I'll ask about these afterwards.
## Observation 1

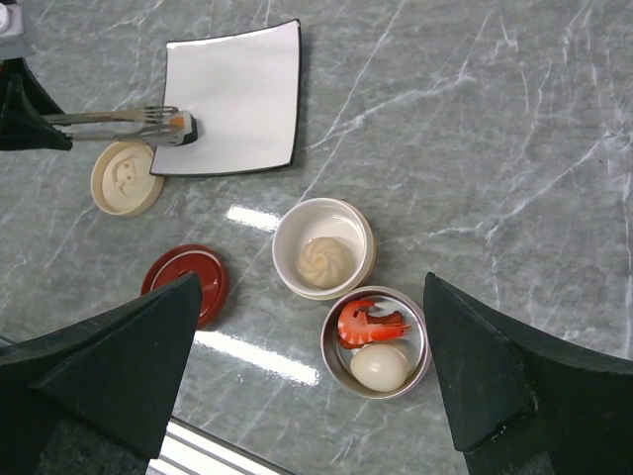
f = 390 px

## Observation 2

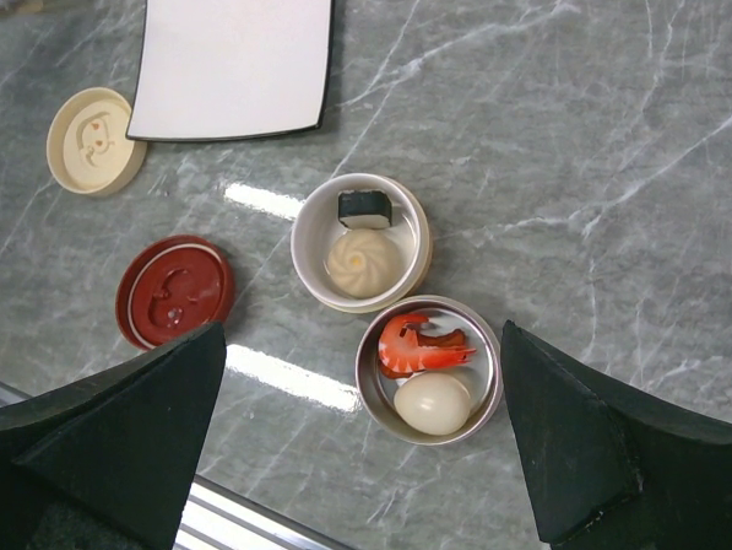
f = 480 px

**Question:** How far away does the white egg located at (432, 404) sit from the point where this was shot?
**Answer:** 37.0 centimetres.

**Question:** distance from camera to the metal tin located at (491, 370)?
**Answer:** 39.1 centimetres.

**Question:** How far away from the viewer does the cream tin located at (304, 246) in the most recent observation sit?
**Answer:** 41.5 centimetres.

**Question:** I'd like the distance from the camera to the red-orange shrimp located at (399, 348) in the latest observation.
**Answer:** 37.9 centimetres.

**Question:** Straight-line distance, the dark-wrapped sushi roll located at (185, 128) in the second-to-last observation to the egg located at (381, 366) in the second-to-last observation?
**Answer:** 40.2 centimetres.

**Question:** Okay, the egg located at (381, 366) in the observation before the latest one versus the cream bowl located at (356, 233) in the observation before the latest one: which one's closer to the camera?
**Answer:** The egg.

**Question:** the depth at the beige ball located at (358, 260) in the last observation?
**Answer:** 39.4 centimetres.

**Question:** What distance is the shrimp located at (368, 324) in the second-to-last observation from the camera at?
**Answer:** 41.3 centimetres.

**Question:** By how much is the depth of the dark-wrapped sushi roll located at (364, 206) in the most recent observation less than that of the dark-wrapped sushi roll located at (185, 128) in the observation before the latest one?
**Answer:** 14.6 centimetres.

